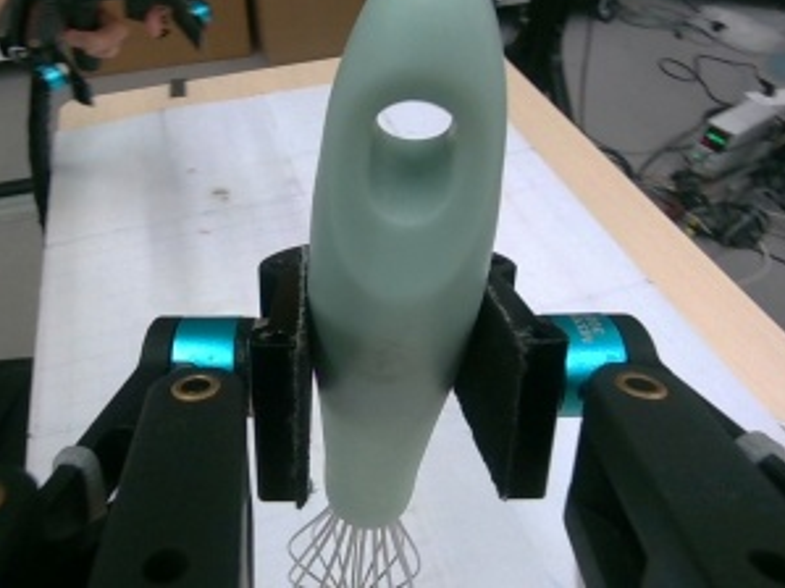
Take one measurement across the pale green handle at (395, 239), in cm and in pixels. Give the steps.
Physical span ≈ 2.4 cm
Edges: (314, 227), (488, 254)
Apparent span = √((488 − 314)² + (254 − 227)²) = 176 px
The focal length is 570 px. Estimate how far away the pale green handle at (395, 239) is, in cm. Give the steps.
Distance = focal length × physical span / apparent span = 570 × 2.4 / 176 = 7.8 cm
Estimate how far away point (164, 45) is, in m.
1.991
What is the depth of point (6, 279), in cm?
139.4
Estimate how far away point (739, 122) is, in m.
1.520
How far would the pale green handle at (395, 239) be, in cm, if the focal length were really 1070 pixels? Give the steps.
Distance = focal length × physical span / apparent span = 1070 × 2.4 / 176 = 14.6 cm
